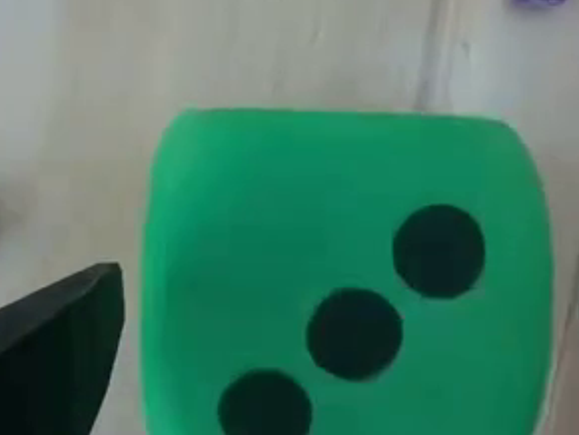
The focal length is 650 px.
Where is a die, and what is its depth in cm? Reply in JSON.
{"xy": [342, 306], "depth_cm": 11.5}
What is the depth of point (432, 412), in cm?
11.7
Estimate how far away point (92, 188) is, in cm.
19.4
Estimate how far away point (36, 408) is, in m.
0.08
